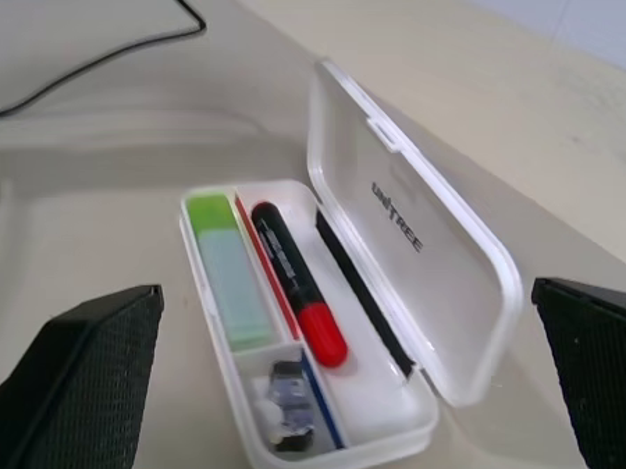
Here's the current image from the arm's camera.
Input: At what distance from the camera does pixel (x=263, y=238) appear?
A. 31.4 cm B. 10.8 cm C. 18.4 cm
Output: A. 31.4 cm
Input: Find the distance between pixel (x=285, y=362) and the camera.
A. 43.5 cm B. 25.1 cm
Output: B. 25.1 cm
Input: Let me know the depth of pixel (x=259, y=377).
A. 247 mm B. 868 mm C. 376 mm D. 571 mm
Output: A. 247 mm
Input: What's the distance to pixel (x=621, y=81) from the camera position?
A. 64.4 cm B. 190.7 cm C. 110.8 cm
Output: A. 64.4 cm
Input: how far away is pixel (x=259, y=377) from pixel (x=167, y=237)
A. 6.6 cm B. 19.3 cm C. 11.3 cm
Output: C. 11.3 cm
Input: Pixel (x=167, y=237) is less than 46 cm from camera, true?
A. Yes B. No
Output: A. Yes
